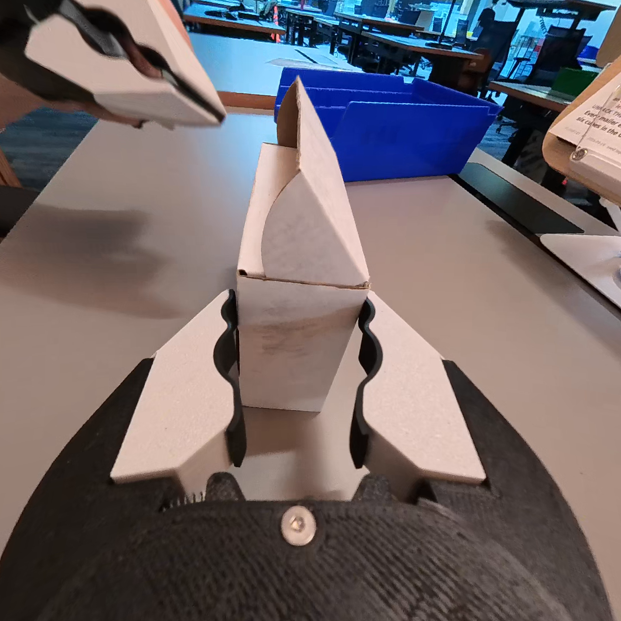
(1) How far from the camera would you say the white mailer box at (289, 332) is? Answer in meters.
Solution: About 0.13 m.
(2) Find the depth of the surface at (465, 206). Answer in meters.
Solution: About 0.45 m.
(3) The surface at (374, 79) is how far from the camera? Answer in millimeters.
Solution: About 566 mm.
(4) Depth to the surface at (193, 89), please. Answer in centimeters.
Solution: About 15 cm.
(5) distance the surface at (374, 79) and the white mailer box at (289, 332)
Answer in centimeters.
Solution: About 62 cm.
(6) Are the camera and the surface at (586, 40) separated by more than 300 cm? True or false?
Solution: True.
